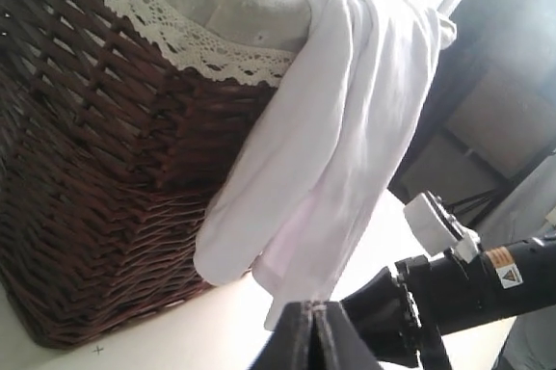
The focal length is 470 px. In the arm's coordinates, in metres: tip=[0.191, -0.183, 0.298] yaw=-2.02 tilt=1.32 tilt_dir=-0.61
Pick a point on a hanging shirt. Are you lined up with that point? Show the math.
Hanging shirt: at (337, 145)
Where the gripper would land if lowered straight down: below the picture
Error right in the picture ≈ 0.045 m
Error up in the picture ≈ 0.192 m
Picture right, in the arm's axes = (cos(yaw), sin(yaw)) = (cos(-2.02), sin(-2.02)) = (-0.434, -0.901)
Picture up, in the arm's axes = (-sin(yaw), cos(yaw)) = (0.901, -0.434)
Move = error right * picture right + error up * picture up = 0.045 * (-0.434, -0.901) + 0.192 * (0.901, -0.434) = (0.153, -0.124) m
Goal = tip + move = (0.191, -0.183) + (0.153, -0.124) = (0.344, -0.307) m
Distance to move = sqrt(0.153^2 + (-0.124)^2) = 0.197 m
Lined up (within 0.02 m)? 0.197 >= 0.02, so no
